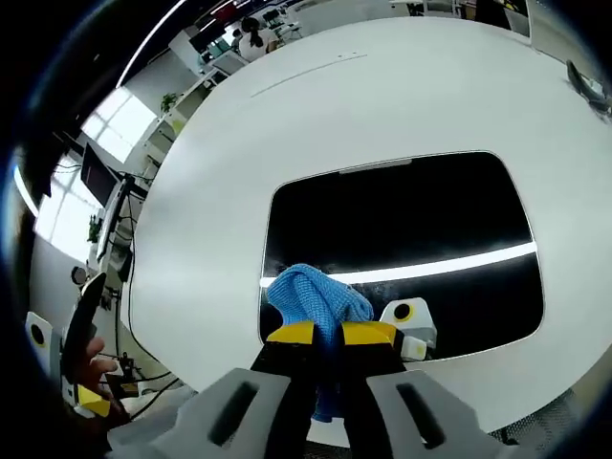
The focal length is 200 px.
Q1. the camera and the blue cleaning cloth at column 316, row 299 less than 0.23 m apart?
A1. Yes

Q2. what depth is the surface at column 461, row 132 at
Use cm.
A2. 14.8

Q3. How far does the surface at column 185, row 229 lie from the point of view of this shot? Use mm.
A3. 265

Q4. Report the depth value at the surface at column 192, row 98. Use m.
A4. 2.659

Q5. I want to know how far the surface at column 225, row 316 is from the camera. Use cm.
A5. 17.6

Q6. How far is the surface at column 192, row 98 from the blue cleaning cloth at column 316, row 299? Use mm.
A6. 4378

